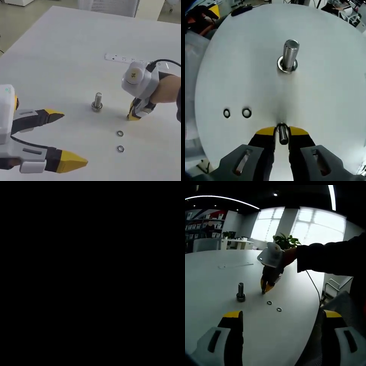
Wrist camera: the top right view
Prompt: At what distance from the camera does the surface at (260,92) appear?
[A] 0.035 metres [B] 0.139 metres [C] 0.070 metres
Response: [B] 0.139 metres

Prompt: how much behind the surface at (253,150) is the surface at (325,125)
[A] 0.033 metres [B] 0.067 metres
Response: [B] 0.067 metres

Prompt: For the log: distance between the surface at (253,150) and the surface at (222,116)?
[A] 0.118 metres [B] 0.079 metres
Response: [A] 0.118 metres

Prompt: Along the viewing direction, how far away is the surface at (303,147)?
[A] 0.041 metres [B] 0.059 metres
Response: [B] 0.059 metres

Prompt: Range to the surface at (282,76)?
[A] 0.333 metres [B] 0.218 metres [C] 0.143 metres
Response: [C] 0.143 metres

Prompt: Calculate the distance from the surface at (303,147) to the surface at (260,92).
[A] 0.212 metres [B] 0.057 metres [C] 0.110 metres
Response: [C] 0.110 metres

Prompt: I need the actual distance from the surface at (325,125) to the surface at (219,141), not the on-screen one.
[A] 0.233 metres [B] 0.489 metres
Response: [A] 0.233 metres

